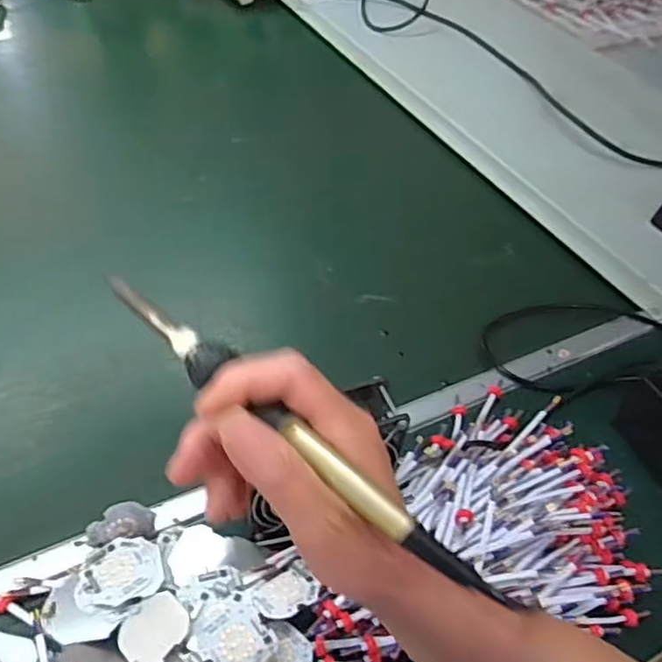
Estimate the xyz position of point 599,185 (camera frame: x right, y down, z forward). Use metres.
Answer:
(0.363, -0.194, 0.872)

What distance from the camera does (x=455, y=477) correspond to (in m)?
0.500

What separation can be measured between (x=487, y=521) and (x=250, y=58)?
1100 millimetres

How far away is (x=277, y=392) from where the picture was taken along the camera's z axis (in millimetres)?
251

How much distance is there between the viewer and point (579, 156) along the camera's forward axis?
88.8 cm

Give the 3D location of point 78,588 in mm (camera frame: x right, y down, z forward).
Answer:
(-179, 183, 438)

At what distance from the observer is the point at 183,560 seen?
1.497ft

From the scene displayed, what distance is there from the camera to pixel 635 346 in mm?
678

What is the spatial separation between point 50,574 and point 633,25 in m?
1.334

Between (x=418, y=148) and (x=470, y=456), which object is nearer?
(x=470, y=456)

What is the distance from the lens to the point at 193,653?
0.409 metres

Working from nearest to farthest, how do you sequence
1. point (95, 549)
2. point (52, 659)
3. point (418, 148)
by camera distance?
point (52, 659) < point (95, 549) < point (418, 148)

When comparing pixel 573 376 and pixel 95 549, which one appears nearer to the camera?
pixel 95 549

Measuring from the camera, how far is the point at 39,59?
1224 mm

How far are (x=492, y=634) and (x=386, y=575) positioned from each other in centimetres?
7.6

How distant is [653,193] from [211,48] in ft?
2.999

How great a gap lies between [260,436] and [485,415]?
1.253 ft

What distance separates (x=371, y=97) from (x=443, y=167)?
0.874 ft

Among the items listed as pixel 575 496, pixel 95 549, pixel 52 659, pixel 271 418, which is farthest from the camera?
pixel 575 496

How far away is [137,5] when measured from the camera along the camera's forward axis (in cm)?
146.0

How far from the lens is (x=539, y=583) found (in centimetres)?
46.1

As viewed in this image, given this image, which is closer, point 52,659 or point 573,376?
point 52,659

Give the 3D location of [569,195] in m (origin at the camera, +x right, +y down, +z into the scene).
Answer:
(0.340, -0.189, 0.917)
